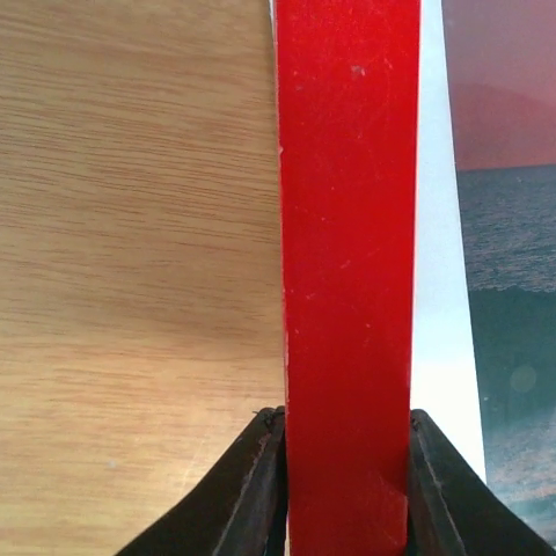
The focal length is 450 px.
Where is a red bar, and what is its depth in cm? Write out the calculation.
Pixel: (346, 52)
Endpoints: (284, 278), (411, 278)
Apparent size = 411 - 284 = 127 px
Physical size ≈ 1.9 cm
Depth = focal length * physical size / apparent size = 450 * 1.9 / 127 = 6.7 cm
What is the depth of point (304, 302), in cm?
6.9
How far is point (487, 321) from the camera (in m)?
0.146
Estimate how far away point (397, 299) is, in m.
0.069
